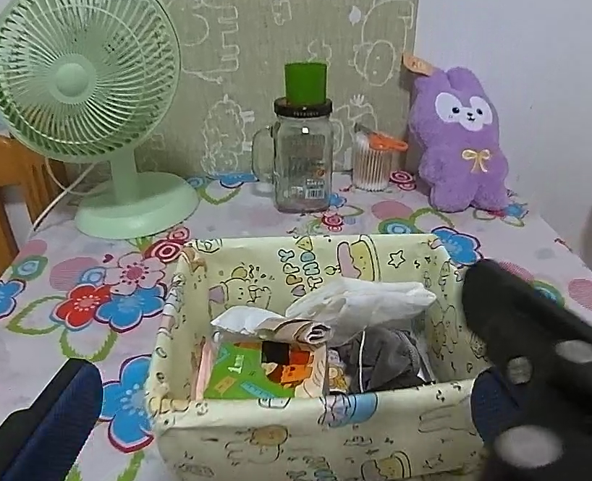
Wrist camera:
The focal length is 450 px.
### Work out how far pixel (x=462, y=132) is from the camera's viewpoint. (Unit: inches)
22.2 inches.

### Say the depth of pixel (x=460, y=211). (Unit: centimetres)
58.4 centimetres.

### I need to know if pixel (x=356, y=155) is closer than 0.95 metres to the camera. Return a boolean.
True

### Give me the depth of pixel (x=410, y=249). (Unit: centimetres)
33.7 centimetres.

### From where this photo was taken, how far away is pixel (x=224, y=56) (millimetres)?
600 millimetres.

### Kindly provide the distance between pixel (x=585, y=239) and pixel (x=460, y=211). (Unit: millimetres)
479 millimetres.

